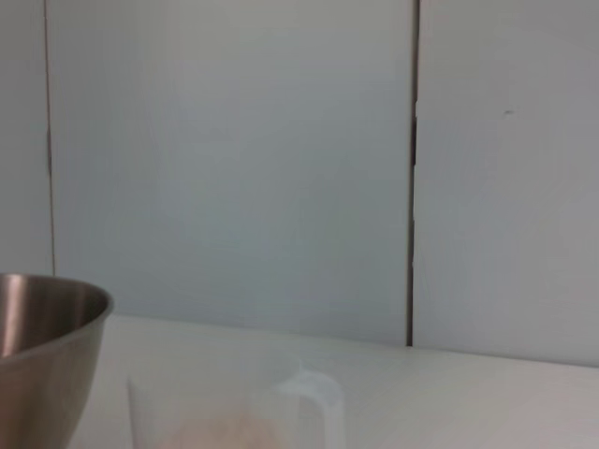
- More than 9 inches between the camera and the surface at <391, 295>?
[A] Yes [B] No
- A
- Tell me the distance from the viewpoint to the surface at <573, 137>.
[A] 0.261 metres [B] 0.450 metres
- B
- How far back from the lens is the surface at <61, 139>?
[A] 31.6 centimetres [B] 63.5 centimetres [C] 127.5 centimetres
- B
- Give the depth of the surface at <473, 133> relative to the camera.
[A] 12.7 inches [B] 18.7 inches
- B
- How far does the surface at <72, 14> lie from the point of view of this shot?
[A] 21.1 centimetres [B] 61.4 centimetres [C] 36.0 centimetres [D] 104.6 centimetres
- B
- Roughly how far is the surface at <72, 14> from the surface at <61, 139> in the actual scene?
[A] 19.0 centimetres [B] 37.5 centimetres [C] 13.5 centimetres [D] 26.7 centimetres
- C
